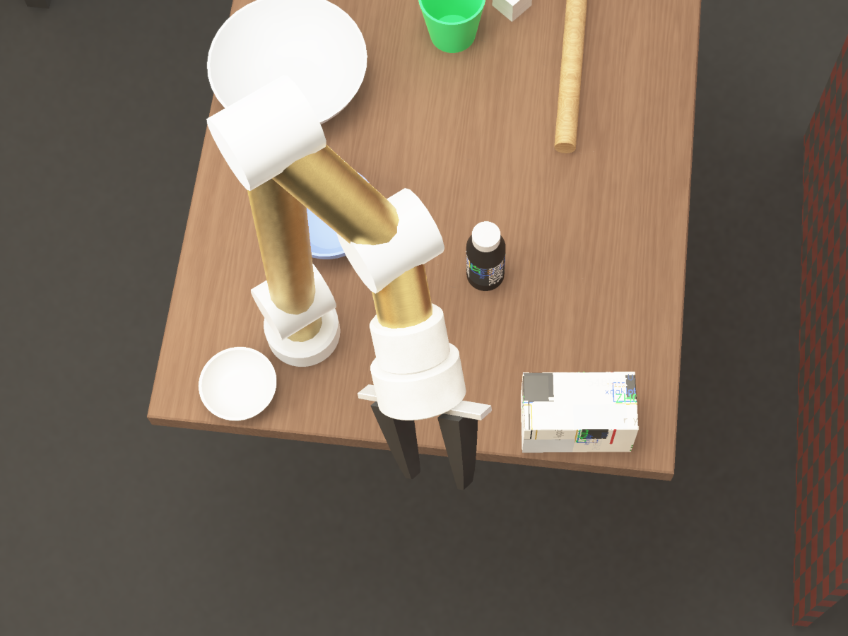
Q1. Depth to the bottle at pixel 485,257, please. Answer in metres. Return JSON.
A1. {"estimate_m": 1.51}

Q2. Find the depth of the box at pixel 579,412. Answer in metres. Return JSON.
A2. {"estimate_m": 1.45}

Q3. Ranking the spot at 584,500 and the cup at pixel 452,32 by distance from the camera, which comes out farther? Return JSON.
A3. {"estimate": "spot at 584,500"}

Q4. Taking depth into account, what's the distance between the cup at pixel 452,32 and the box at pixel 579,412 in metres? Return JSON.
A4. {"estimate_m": 0.49}

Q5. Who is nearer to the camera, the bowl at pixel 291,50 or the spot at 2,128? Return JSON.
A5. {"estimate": "bowl at pixel 291,50"}

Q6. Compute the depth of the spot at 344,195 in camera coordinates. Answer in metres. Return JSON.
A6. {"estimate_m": 1.10}

